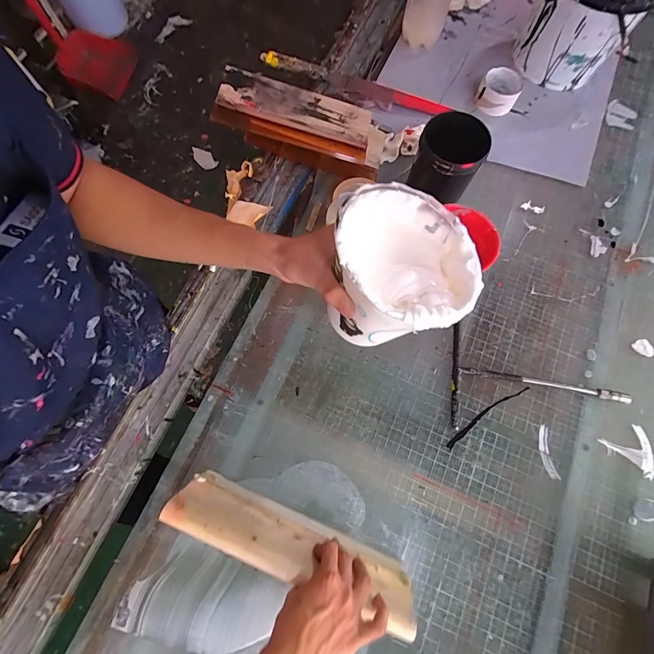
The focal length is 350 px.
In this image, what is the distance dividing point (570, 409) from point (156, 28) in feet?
8.259

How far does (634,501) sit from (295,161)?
807 millimetres

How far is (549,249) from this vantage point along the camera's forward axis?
64.0cm

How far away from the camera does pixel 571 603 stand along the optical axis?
486 millimetres

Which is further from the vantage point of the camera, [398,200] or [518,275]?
[518,275]

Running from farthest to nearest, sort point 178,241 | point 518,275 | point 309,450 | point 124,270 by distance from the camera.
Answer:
point 518,275 → point 309,450 → point 124,270 → point 178,241

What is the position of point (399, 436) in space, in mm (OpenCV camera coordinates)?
(115, 172, 549)

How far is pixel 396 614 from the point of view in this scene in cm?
39.2

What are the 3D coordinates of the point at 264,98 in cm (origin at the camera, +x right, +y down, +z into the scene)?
(-11.4, -41.7, 63.6)

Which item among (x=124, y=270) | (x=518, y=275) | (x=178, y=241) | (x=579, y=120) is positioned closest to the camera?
(x=178, y=241)

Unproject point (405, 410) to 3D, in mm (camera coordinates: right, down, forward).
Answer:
(127, 135, 562)

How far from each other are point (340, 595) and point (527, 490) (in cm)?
33.4

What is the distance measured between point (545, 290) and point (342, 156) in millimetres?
439

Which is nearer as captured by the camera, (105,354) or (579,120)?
(105,354)

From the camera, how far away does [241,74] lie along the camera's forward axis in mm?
640

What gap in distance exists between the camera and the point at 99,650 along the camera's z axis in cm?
46.5

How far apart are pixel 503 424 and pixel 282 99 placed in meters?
0.682

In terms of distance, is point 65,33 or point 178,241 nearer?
point 178,241

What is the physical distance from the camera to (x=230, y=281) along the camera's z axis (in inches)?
24.51

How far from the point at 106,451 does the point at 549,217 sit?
2.805 ft

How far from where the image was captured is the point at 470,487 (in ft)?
1.742

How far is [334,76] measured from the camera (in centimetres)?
73.4

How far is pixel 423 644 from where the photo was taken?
47.4 centimetres
